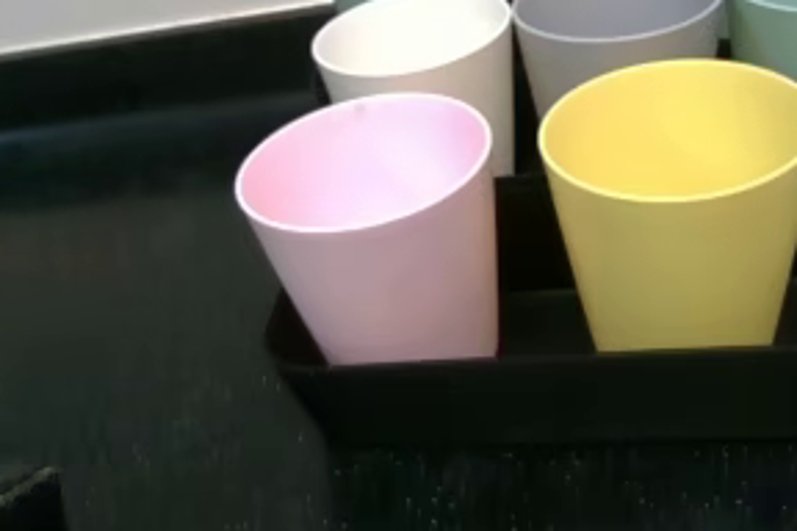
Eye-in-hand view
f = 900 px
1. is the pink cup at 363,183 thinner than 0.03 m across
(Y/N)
N
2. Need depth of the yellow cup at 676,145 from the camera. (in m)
It's about 0.290 m away.
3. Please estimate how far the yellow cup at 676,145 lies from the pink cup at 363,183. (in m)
About 0.105 m apart.
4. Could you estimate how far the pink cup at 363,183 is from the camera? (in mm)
The camera is 308 mm from the pink cup at 363,183.
